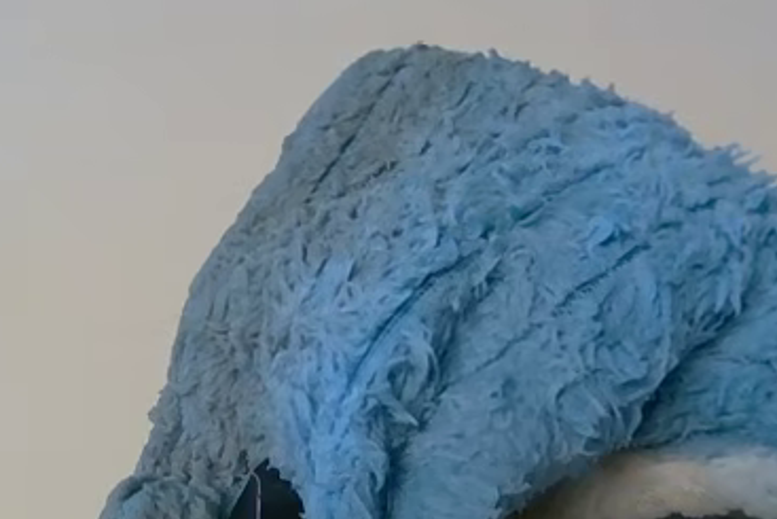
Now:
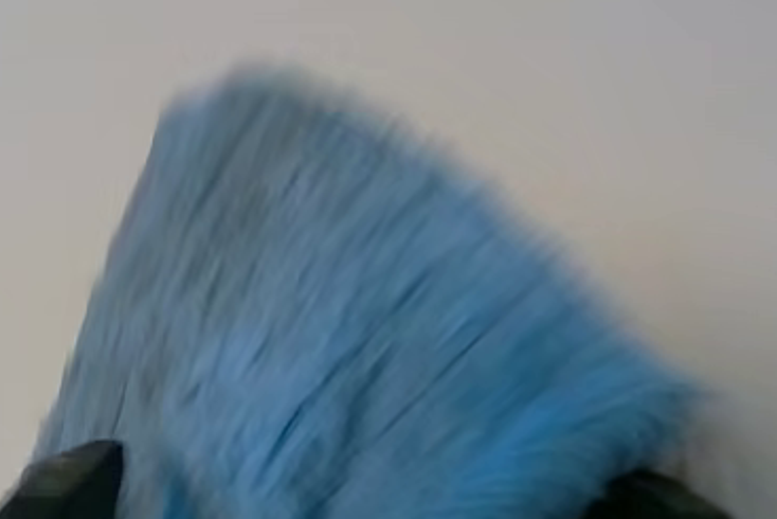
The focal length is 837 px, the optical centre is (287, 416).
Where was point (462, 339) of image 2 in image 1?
moved
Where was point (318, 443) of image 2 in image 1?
moved
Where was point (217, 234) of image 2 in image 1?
moved
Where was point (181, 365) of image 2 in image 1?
moved
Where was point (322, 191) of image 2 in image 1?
moved
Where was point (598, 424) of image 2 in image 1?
moved
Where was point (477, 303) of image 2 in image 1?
moved
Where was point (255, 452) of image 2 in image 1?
moved
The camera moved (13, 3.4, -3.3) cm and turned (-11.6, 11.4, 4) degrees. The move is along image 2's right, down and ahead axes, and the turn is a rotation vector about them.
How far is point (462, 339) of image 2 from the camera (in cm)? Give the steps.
Match in image 1: it moved, so can't triangulate
Depth: about 12.0 cm
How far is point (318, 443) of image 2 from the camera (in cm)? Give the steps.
Match in image 1: it moved, so can't triangulate
Depth: about 12.2 cm
